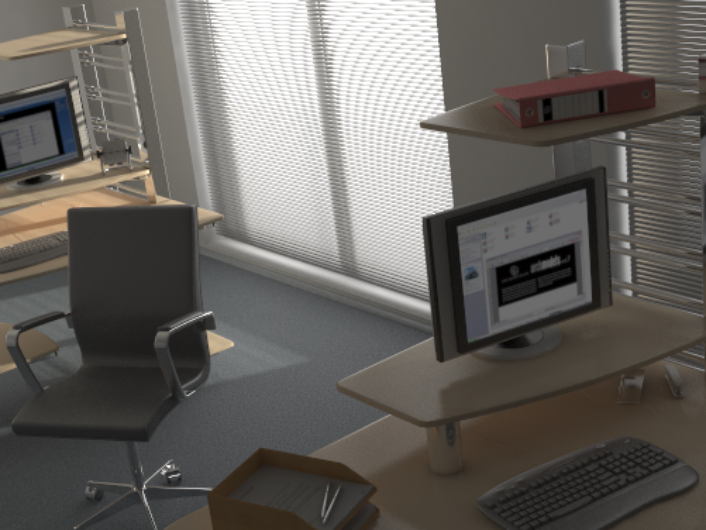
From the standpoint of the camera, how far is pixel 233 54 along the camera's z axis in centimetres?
642

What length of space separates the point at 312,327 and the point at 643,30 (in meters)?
2.15

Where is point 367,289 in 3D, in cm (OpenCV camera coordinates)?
(6, 12, 598)

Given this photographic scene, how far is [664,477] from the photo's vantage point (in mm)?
2854

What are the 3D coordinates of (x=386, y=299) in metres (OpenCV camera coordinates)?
(0.15, 0.16, 5.84)

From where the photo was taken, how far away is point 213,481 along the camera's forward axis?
454 cm

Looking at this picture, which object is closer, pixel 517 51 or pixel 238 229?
pixel 517 51

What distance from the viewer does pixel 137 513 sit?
4.37 m

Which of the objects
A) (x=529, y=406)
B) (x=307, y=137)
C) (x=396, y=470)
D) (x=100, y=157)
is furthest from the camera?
(x=307, y=137)

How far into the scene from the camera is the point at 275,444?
4.75 metres

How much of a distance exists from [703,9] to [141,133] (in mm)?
2335

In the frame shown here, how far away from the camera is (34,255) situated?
15.8 ft

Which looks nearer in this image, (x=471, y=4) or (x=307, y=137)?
(x=471, y=4)

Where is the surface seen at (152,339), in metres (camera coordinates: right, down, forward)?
(-0.69, 0.26, 4.28)

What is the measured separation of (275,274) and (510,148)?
74.9 inches

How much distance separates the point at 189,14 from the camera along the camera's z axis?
6383mm

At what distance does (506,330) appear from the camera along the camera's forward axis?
3151 mm

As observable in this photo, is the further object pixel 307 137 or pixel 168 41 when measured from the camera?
pixel 168 41

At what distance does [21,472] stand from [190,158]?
2.44 metres

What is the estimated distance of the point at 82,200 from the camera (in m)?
5.54

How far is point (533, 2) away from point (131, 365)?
75.8 inches

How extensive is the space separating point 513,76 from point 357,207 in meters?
1.32

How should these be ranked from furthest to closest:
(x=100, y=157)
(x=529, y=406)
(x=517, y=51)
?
(x=100, y=157), (x=517, y=51), (x=529, y=406)
